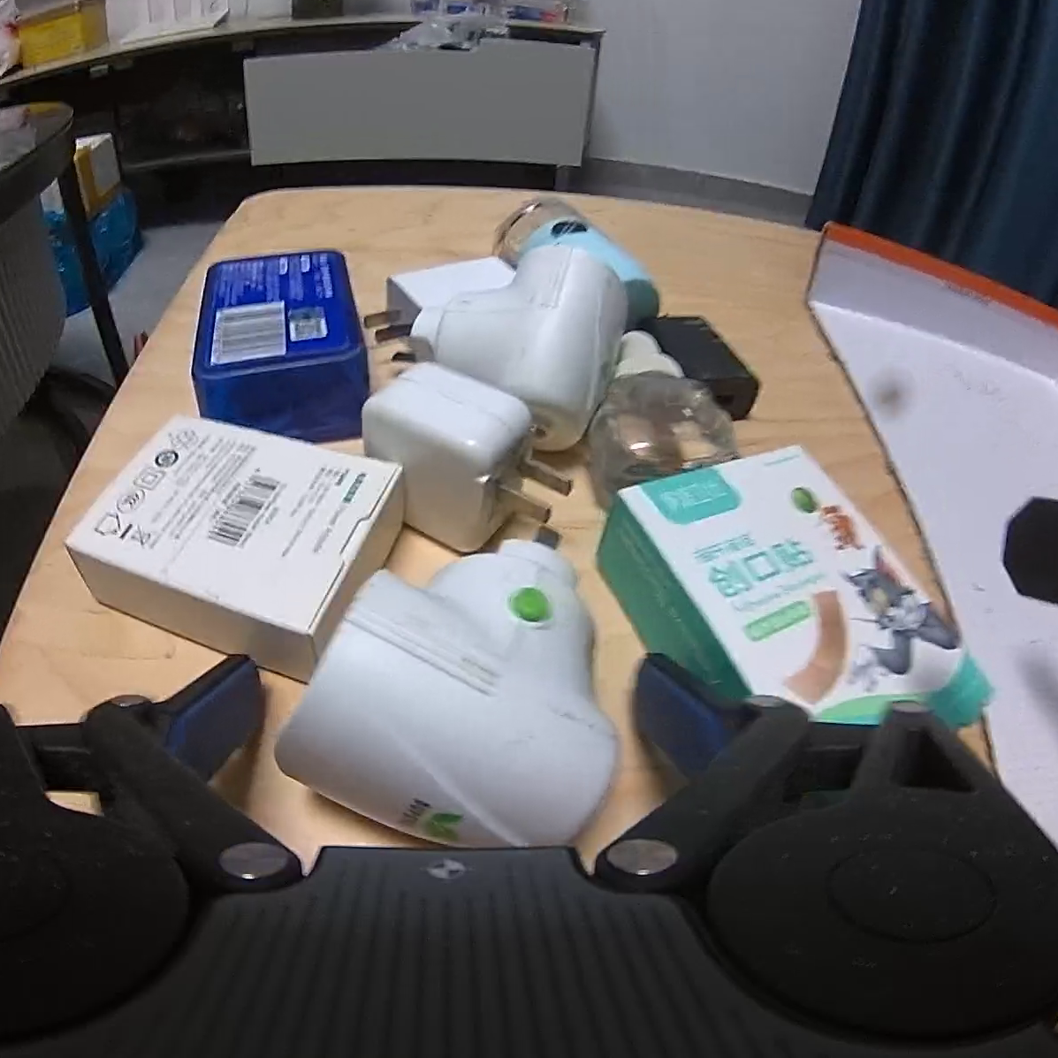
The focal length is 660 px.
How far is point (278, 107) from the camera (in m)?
0.933
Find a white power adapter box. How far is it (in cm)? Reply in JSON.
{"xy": [240, 541], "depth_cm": 15.2}
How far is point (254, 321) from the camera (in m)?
0.210
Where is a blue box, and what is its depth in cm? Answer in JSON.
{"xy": [279, 346], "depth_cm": 20.0}
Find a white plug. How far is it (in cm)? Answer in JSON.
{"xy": [461, 437], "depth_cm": 16.1}
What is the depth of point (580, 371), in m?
0.189
